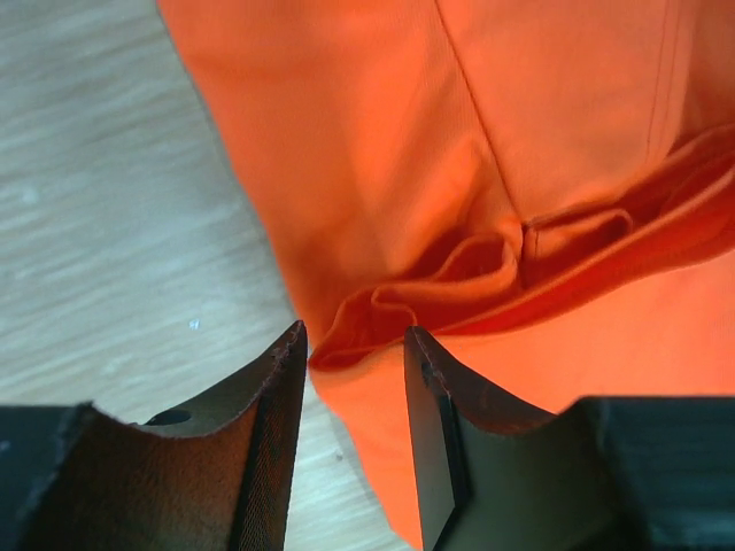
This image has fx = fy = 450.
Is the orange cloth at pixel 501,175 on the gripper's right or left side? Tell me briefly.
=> Right, judging by the image.
